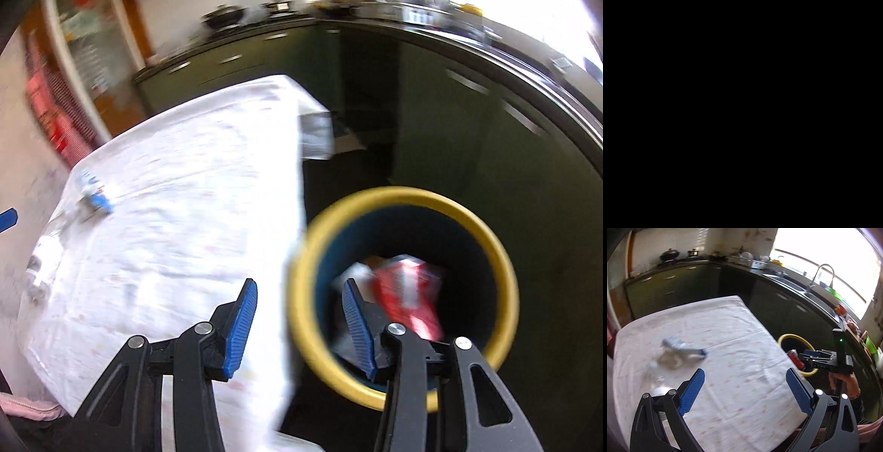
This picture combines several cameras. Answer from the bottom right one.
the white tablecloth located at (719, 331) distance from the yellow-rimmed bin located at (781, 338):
275 mm
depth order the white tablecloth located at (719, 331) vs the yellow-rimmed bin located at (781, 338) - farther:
the yellow-rimmed bin
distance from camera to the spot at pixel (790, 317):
775 mm
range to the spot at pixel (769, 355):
316 mm
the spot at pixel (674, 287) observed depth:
1056 mm
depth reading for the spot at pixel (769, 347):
339 mm
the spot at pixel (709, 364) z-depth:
255 mm
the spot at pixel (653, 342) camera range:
247 mm
